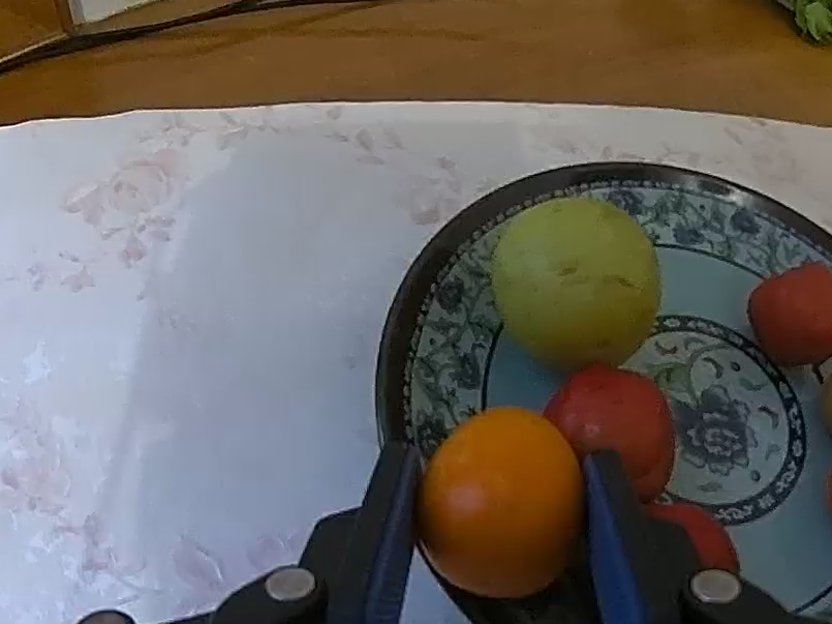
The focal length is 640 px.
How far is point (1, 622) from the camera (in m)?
0.106
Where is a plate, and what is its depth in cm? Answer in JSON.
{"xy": [753, 447], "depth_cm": 16.4}
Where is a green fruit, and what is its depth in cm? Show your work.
Position in the image: (575, 270)
Edges: (492, 283), (658, 283)
Apparent span = 658 - 492 = 166 px
Physical span ≈ 4.0 cm
Depth = focal length * physical span / apparent span = 640 * 4.0 / 166 = 15.4 cm
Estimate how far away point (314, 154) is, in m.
0.231
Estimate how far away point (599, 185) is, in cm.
20.9
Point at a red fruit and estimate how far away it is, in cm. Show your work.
Position in the image: (615, 410)
Edges: (565, 383), (673, 459)
Apparent span = sqrt((673 - 565)^2 + (459 - 383)^2) = 132 px
Physical span ≈ 2.9 cm
Depth = focal length * physical span / apparent span = 640 * 2.9 / 132 = 14.1 cm
